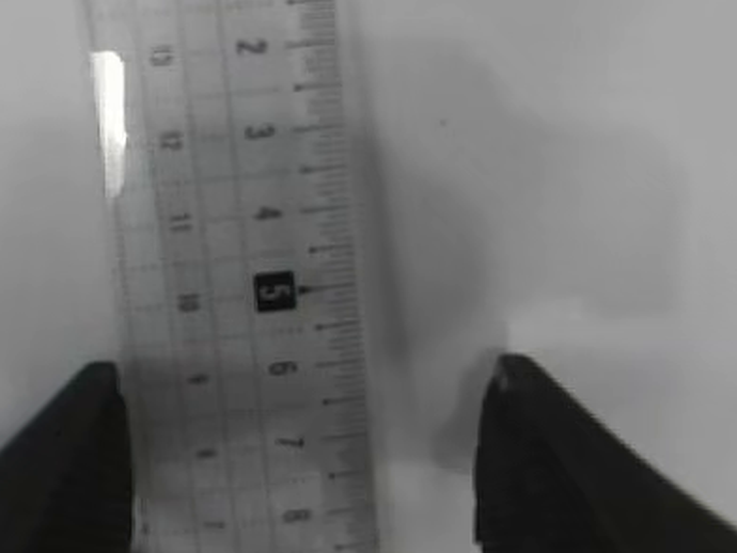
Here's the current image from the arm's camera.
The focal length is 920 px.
The surface at (x=305, y=429) lies at roughly 128mm from the camera.
distance from the surface at (x=109, y=382) to the surface at (x=388, y=36) is roughly 53mm
The difference in camera distance, the surface at (x=640, y=439) minus the surface at (x=109, y=382), is 26mm.
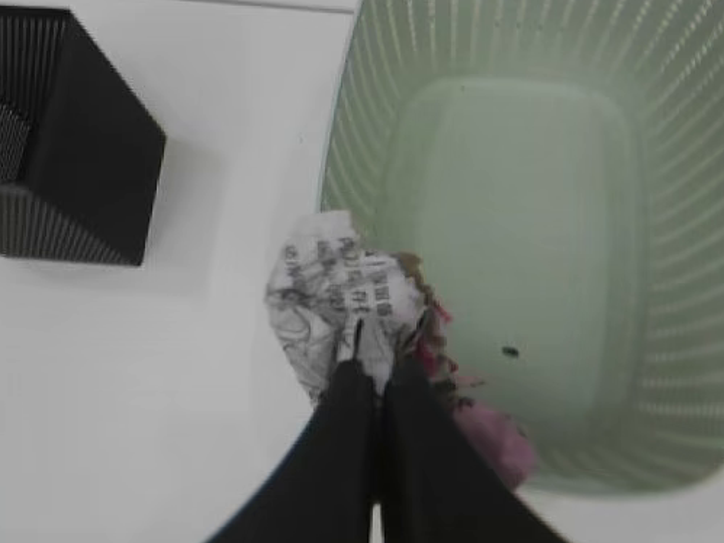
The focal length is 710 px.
The surface at (x=95, y=182) lies at roughly 306mm from the camera.
distance from the surface at (x=698, y=537) to the surface at (x=501, y=402) is roughly 97mm
